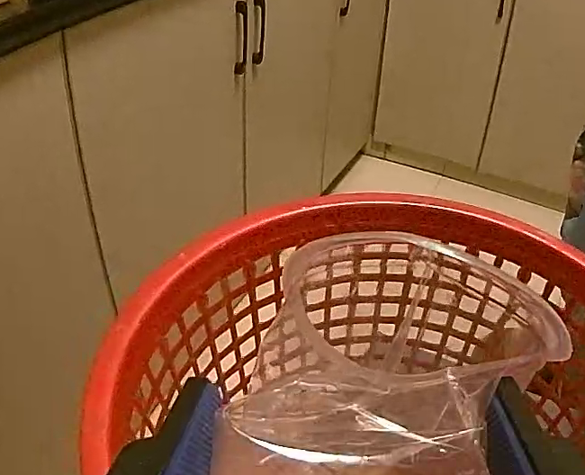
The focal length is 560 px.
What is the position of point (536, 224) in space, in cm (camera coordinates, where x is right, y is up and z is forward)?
(71.0, 4.0, 150.5)

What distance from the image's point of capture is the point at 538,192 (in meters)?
1.58

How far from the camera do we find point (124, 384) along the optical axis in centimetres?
16.1

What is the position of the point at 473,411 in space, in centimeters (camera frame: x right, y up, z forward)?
(4.0, -3.9, 11.5)

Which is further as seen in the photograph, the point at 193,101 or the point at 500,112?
the point at 500,112

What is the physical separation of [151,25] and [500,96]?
3.692ft

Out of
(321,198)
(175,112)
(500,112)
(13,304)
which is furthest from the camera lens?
(500,112)

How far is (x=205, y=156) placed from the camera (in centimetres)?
91.0

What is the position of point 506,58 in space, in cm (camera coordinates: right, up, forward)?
(58.6, 50.3, 140.4)

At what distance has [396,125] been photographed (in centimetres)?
169.5

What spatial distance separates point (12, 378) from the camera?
2.028ft

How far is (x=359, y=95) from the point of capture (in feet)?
5.04

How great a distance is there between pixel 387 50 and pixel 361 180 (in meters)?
0.40

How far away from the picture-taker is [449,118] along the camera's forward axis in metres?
1.59

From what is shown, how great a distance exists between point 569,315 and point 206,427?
6.64 inches

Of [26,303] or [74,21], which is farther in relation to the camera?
[26,303]

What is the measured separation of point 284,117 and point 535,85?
75.9cm

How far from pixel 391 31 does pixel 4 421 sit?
1394 mm

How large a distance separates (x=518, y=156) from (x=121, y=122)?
4.083 feet

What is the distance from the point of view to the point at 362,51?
4.676ft

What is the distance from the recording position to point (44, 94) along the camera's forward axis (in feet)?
1.80

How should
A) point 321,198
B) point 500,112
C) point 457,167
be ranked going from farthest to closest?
point 457,167 > point 500,112 > point 321,198

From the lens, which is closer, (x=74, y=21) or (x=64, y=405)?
(x=74, y=21)
